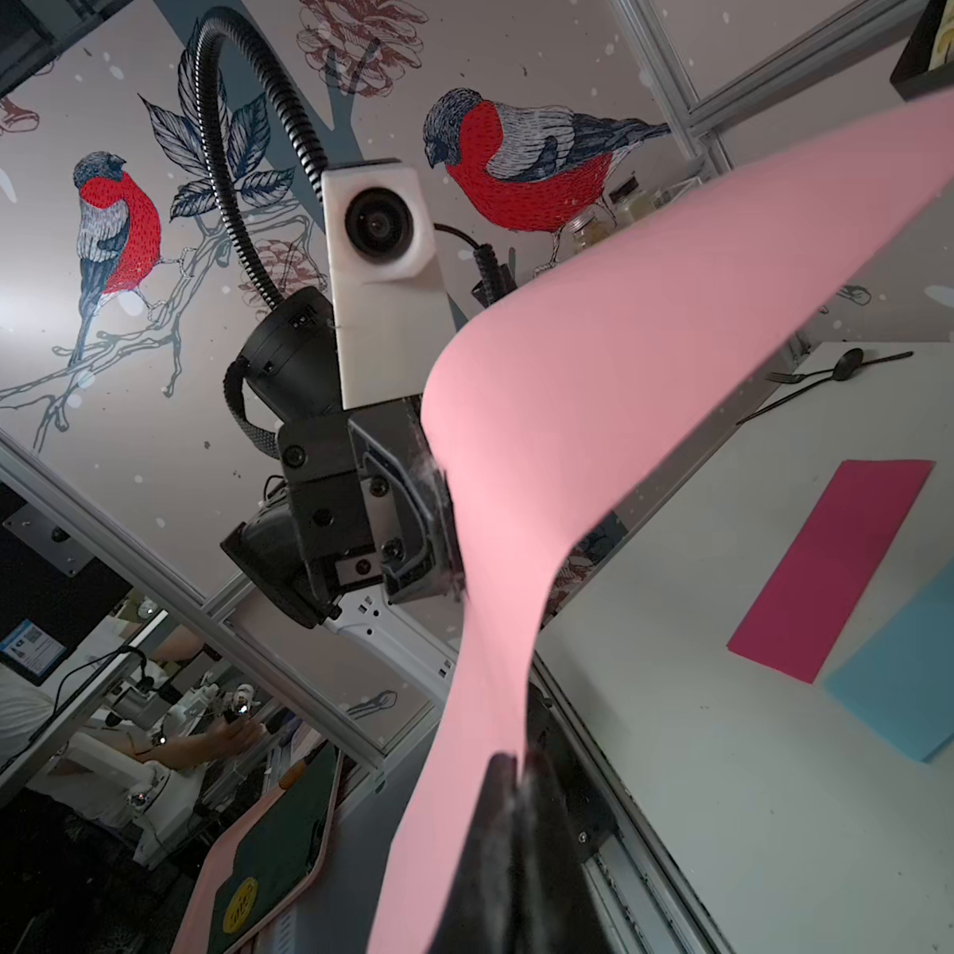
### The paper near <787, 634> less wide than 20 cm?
Yes

